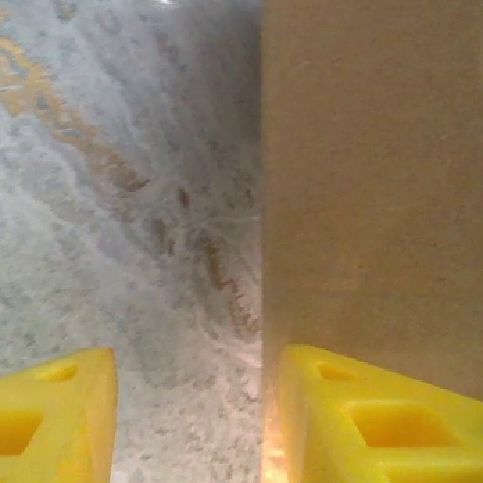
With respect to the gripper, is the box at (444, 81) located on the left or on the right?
Right.
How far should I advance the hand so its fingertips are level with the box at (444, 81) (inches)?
About 0.7 inches.
